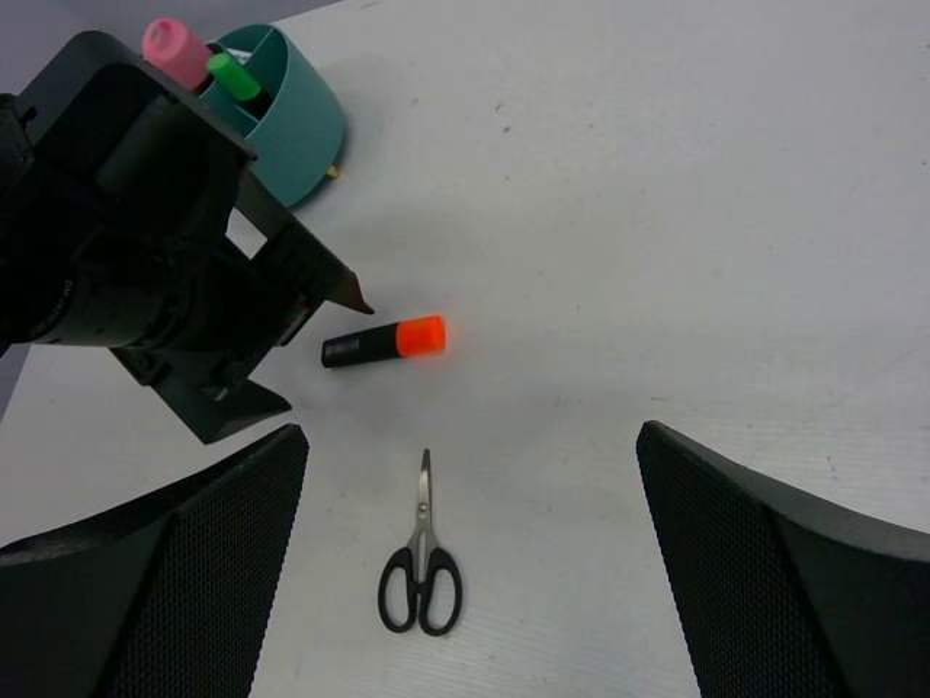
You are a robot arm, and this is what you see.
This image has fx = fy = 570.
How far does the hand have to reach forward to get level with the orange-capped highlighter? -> 19.4 cm
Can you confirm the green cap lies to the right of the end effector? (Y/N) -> N
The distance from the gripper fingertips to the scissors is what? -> 25.3 cm
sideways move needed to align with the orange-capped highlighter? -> Left 4.8 cm
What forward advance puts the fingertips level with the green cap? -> 35.5 cm
